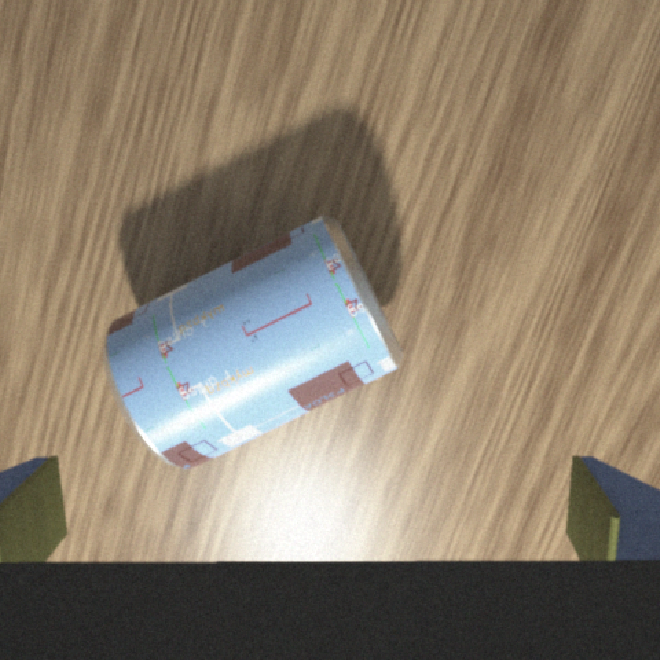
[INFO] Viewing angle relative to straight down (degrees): 15
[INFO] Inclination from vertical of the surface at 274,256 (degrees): 26
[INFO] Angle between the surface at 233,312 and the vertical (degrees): 54
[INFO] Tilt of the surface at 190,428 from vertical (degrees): 72
